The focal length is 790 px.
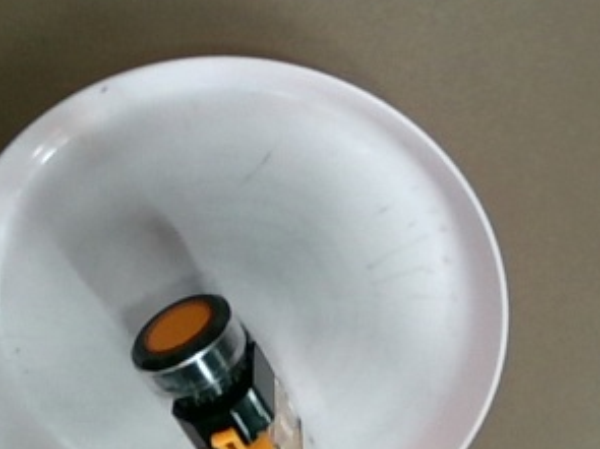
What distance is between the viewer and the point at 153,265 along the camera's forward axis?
268 millimetres

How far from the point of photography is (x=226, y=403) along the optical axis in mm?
247

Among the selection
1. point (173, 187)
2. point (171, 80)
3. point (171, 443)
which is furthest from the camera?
point (171, 443)

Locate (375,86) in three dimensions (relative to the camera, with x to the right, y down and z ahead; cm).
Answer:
(2.4, -4.5, 25.6)

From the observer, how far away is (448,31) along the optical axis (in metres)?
0.251

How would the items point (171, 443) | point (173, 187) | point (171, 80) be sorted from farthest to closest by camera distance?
point (171, 443) > point (173, 187) > point (171, 80)

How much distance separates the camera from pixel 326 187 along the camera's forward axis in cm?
26.1

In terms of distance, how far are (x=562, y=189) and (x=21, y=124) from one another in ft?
0.595

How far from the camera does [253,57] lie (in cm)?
25.1

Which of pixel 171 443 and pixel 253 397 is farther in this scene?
pixel 171 443

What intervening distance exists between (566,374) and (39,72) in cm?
21.4

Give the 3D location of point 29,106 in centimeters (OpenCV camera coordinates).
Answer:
(-8.6, -3.8, 25.3)

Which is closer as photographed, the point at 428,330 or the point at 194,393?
the point at 194,393

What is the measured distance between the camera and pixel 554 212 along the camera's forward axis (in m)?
0.272

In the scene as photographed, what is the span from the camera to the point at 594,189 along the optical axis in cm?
27.0

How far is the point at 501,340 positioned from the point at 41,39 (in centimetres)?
17.8

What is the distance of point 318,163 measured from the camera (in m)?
0.258

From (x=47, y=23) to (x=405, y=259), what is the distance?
0.139 meters

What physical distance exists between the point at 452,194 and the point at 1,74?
5.84 inches

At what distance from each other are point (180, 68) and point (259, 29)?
0.102ft

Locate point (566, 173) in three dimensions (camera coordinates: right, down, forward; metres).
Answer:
(0.091, -0.017, 0.267)

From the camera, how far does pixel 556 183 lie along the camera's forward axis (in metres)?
0.268

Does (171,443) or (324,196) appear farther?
(171,443)
